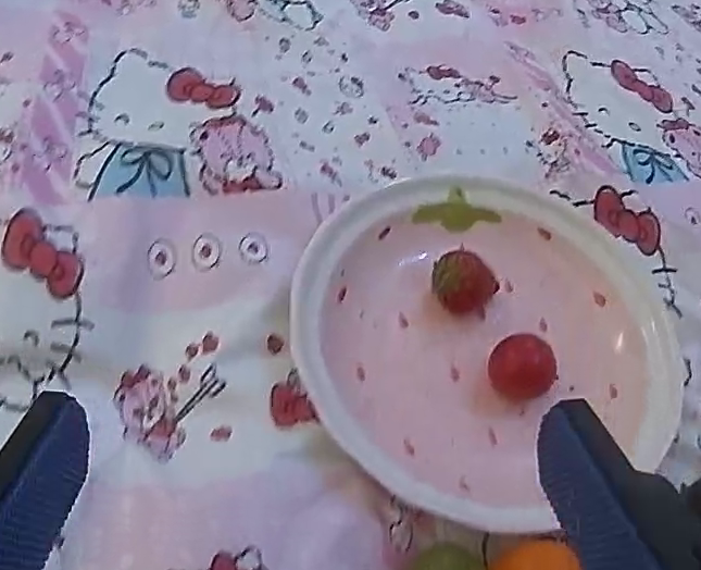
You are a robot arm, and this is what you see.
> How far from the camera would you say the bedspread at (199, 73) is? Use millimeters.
Its depth is about 397 millimeters.
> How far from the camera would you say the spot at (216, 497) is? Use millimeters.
Its depth is about 246 millimeters.
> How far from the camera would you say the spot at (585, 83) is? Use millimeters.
Its depth is about 456 millimeters.
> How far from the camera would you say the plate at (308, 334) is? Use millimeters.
Its depth is about 292 millimeters.
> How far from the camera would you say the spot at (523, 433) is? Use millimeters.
Its depth is about 305 millimeters.
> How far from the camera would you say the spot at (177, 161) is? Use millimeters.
Its depth is about 330 millimeters.
